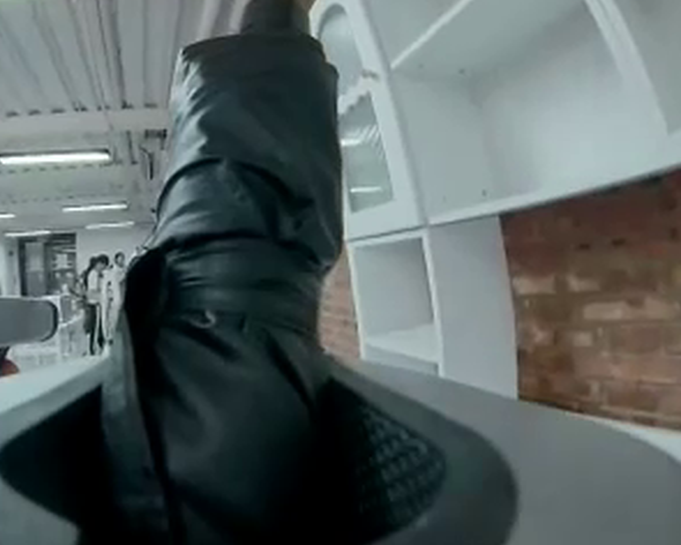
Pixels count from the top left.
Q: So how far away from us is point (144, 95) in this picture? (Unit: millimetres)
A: 2619 millimetres
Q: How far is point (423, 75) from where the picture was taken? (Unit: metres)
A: 0.677 metres
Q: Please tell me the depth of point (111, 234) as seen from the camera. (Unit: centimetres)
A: 339.9 centimetres
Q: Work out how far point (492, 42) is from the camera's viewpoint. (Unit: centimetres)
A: 60.1 centimetres
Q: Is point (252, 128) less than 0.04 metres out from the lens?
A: No
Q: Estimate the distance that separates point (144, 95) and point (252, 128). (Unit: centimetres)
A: 346.9 centimetres
